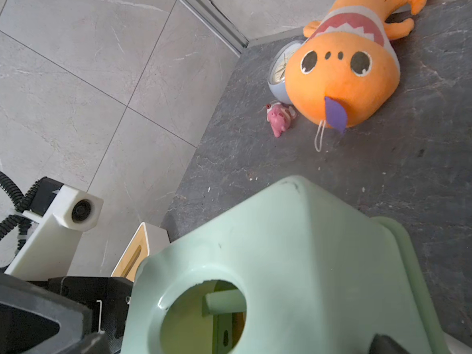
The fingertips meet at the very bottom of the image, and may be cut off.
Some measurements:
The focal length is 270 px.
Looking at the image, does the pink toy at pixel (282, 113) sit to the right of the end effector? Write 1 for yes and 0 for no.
1
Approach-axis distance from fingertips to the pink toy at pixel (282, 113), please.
370 mm from the fingertips.
